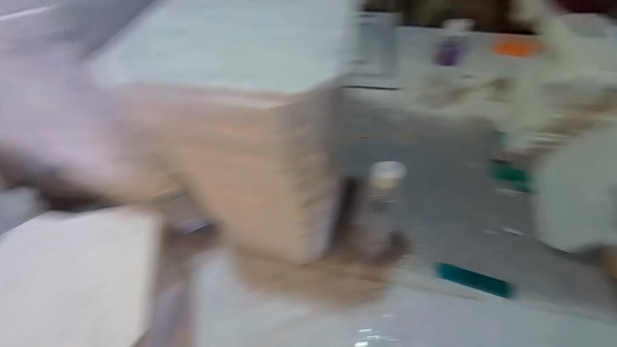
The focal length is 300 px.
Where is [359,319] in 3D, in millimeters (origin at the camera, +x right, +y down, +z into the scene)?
(80, 227, 462)

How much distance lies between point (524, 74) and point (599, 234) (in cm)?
37.2

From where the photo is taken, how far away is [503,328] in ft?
1.516

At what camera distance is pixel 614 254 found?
49.7cm

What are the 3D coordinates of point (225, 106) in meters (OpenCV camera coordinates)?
(-0.061, -0.049, 0.220)

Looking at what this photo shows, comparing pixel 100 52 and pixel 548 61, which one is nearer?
pixel 100 52

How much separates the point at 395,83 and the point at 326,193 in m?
0.544

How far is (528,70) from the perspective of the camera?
2.201 feet

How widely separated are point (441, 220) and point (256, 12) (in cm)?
57.0

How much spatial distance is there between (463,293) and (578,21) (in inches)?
21.22

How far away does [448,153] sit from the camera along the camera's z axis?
673mm

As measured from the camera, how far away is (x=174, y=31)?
270 millimetres

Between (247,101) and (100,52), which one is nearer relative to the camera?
(247,101)

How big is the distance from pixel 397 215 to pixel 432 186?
0.652 ft

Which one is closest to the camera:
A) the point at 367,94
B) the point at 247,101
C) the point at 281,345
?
the point at 247,101

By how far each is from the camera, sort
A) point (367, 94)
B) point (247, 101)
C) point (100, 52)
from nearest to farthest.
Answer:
point (247, 101) < point (100, 52) < point (367, 94)

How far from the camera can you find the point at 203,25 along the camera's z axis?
280 mm

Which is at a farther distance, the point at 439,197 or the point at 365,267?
the point at 439,197

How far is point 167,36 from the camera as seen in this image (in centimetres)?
26.3

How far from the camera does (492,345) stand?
1.479ft

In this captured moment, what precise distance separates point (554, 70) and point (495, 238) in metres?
0.361

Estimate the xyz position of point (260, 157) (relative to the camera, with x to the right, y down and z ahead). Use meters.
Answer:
(-0.046, -0.015, 0.285)

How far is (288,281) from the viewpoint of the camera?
1.598 ft
